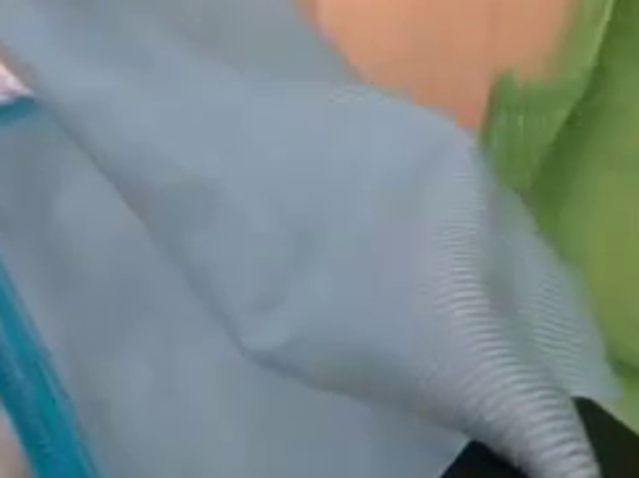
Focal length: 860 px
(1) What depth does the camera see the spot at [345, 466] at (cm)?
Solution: 17.0 centimetres
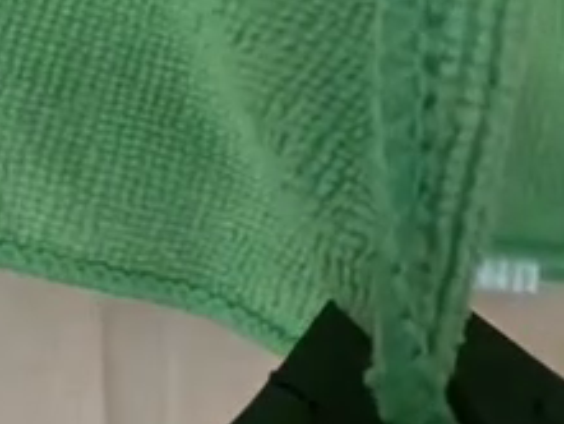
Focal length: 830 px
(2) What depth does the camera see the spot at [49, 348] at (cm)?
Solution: 15.6 centimetres
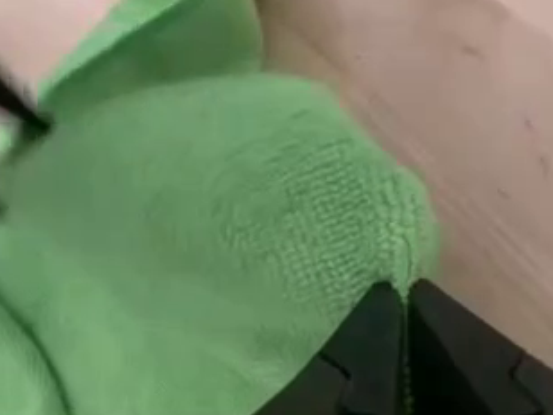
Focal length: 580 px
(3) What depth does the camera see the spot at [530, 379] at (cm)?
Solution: 6.4 centimetres
